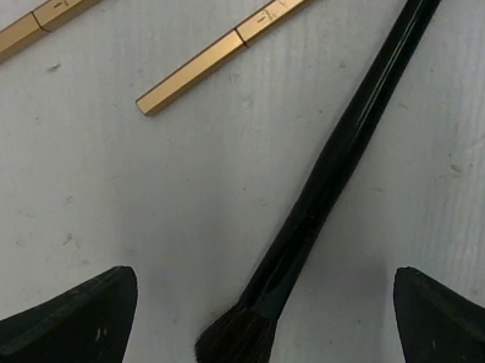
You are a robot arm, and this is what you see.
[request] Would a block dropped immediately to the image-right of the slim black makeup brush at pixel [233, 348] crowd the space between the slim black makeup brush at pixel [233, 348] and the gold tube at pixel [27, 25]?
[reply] no
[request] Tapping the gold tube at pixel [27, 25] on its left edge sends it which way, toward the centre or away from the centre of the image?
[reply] toward the centre
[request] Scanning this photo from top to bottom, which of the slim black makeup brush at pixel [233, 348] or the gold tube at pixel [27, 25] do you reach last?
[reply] the slim black makeup brush
